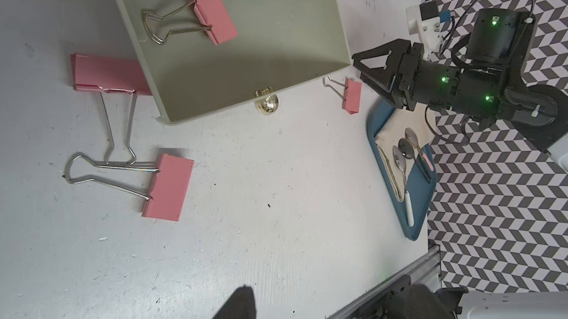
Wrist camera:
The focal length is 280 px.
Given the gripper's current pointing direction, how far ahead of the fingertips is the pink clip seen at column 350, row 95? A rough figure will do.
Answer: Looks like 16 in.
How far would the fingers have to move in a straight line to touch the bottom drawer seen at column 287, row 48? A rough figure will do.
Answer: Distance is 10 in.
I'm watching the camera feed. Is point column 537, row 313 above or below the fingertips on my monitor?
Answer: In the image, point column 537, row 313 is below the fingertips.
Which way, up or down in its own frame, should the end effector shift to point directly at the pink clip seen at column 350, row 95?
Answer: It's down in the gripper's frame.
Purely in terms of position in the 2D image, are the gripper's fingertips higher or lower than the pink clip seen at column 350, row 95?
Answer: The gripper's fingertips are lower in the 2D image.
